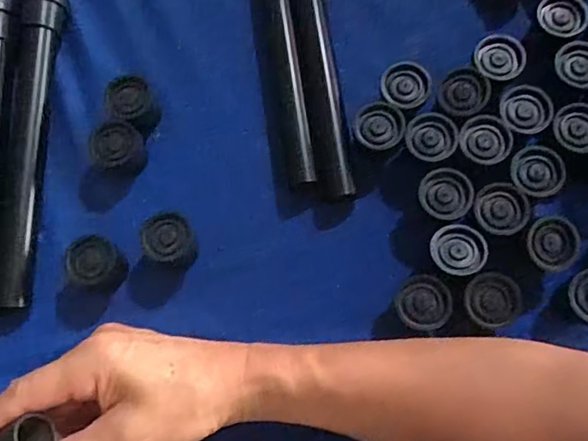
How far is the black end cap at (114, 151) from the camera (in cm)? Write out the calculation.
Endpoints: (89, 152), (147, 152)
Real span ≈ 4.2 cm
Apparent span = 147 - 89 = 58 px
Focal length ≈ 530 px
Depth = focal length · real span / apparent span = 530 · 4.2 / 58 = 38.4 cm
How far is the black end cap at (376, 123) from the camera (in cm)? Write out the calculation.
Endpoints: (353, 126), (405, 126)
Real span ≈ 3.7 cm
Apparent span = 405 - 353 = 52 px
Depth = focal length · real span / apparent span = 530 · 3.7 / 52 = 37.7 cm
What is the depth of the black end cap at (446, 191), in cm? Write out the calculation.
Endpoints: (417, 194), (474, 194)
Real span ≈ 3.8 cm
Apparent span = 474 - 417 = 57 px
Depth = focal length · real span / apparent span = 530 · 3.8 / 57 = 35.3 cm
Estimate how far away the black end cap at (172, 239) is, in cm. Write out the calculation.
Endpoints: (140, 239), (197, 240)
Real span ≈ 4.0 cm
Apparent span = √((197 - 140)² + (240 - 239)²) = 57 px
Depth = focal length · real span / apparent span = 530 · 4.0 / 57 = 37.2 cm
